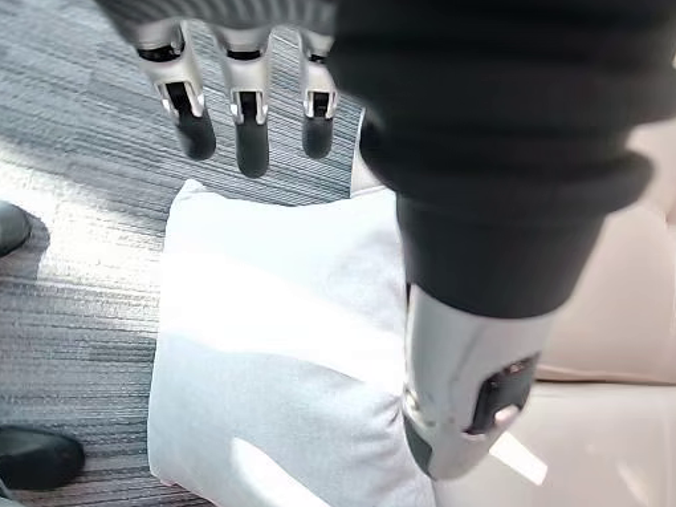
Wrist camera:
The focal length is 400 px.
Q1. Judging from the image, how far is the white cushion @ [271, 365] from point [224, 351] in centimeters? Number only.
A1. 6.6

Q2. What's the distance from my viewpoint to the white cushion @ [271, 365] in centimeters? Number only.
A2. 35.8

Q3. Taking point [224, 351] as the reference, how far behind it is point [61, 258] in depth in centimeters? Number only.
A3. 9.7

Q4. what is distance of point [53, 149] to the camera
Answer in centimeters. Number only.
A4. 49.4

Q5. Which is nearer in depth, point [367, 432] or point [452, 323]?
A5. point [452, 323]

Q6. Camera-to-point [112, 389] range in centimeters? Number only.
A6. 51.5

Q7. Using depth, how far is point [53, 149] from point [112, 389] in centimeters? Number only.
A7. 31.7

Q8. Please tell me the depth of point [362, 332] as seen from the camera. Answer in centimeters. Number only.
A8. 32.4

